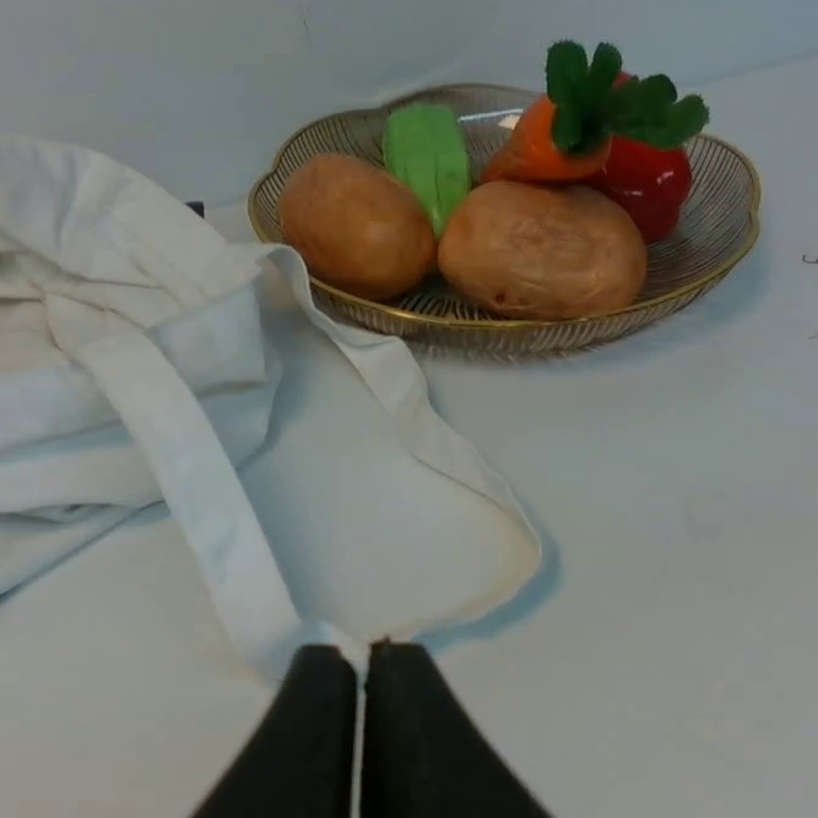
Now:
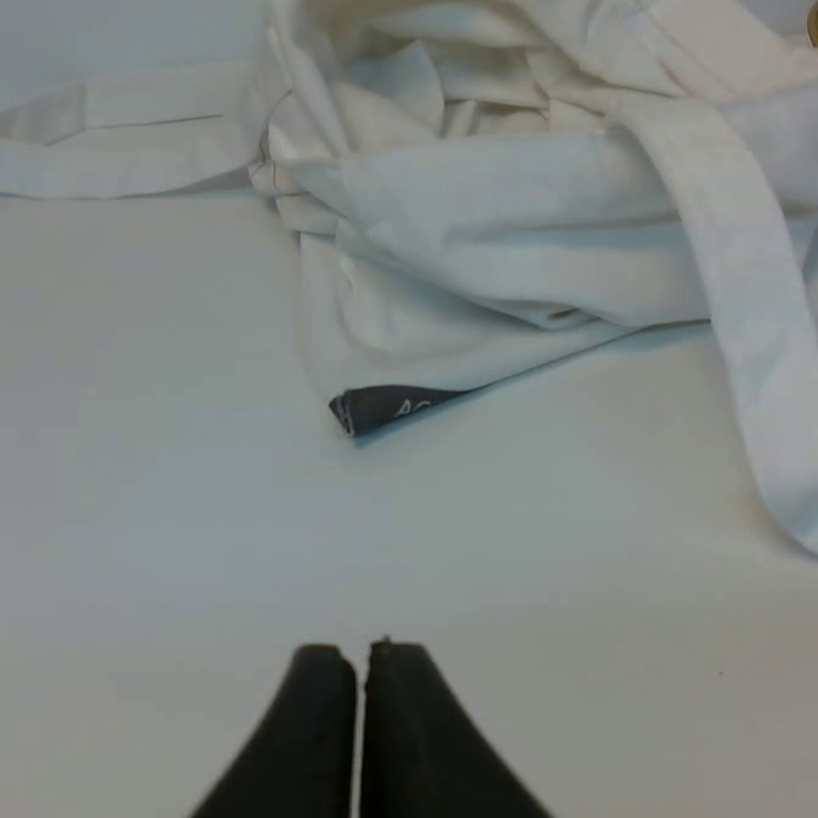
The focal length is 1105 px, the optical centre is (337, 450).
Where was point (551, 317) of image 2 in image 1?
[65, 511]
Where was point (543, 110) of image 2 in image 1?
[43, 301]
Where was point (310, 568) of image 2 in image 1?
out of view
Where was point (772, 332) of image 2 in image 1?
[223, 522]
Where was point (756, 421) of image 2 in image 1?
[225, 595]
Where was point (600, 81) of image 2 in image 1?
[82, 278]
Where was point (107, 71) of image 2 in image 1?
out of view
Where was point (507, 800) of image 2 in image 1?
on the gripper
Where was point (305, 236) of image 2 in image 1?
out of view
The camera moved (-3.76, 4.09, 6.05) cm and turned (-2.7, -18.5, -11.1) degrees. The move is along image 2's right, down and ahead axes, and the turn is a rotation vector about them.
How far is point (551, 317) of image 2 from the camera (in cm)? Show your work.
Match in image 1: (65, 511)
Lens distortion: small
With the camera's turn undone = (65, 511) rotated by (2.7, 18.5, 11.1) degrees = (424, 440)
Shift in x = 424 - 551 = -127 px
Pixels from centre = 424 - 337 = 87 px
Depth = (focal length × move right - pixels from centre × move ahead) / shift = (1105 × (-3.76) - 87 × 6.05) / (-127) = (-4154.8 - 526.35) / (-127) = -4681.15 / (-127) = 36.9 cm
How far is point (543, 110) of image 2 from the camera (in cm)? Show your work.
Match in image 1: (43, 301)
Lens distortion: small
With the camera's turn undone = (43, 301) rotated by (2.7, 18.5, 11.1) degrees = (442, 234)
Shift in y = 234 - 110 = 124 px
Pixels from centre = 234 - 450 = -216 px
Depth = (focal length × move down - pixels from centre × move ahead) / shift = (1105 × 4.09 - (-216) × 6.05) / 124 = (4519.45 - (-1306.8)) / 124 = 5826.25 / 124 = 47.0 cm
